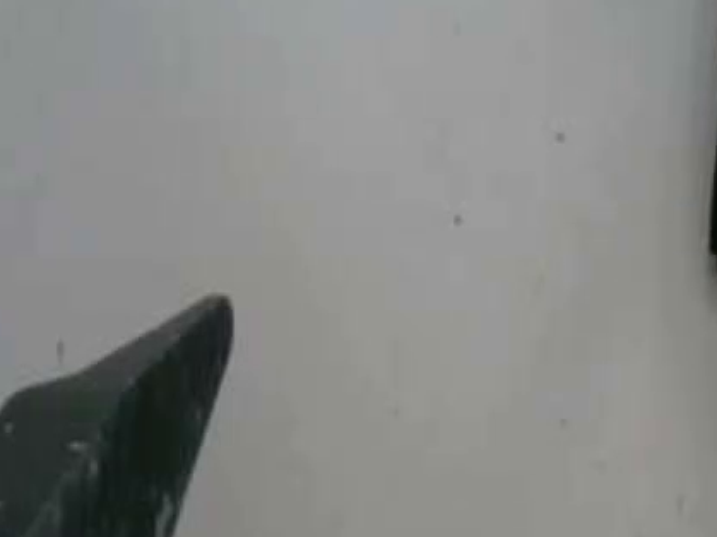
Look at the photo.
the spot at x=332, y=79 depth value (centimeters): 51.3
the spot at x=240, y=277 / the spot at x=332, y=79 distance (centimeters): 11.2
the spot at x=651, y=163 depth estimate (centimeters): 47.7
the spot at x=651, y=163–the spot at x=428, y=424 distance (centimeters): 18.6
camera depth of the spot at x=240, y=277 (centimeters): 54.8
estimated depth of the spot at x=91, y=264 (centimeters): 56.8
